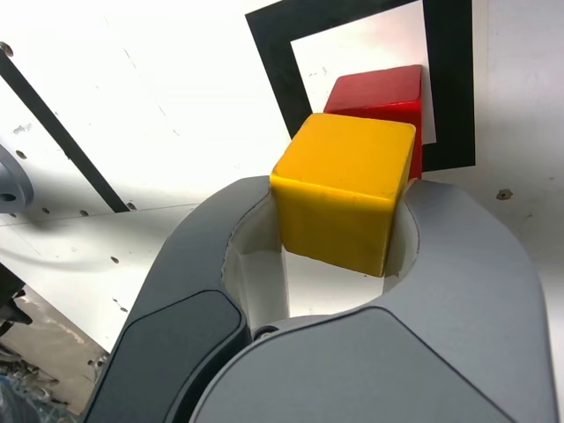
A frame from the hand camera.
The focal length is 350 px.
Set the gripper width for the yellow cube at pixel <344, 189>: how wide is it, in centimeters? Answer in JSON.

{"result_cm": 3.9}

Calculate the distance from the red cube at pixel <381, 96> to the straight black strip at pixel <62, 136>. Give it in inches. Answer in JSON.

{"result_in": 9.5}

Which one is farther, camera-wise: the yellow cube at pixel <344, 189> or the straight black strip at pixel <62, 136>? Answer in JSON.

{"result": "straight black strip"}

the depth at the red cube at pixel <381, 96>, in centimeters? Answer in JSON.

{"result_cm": 14.4}

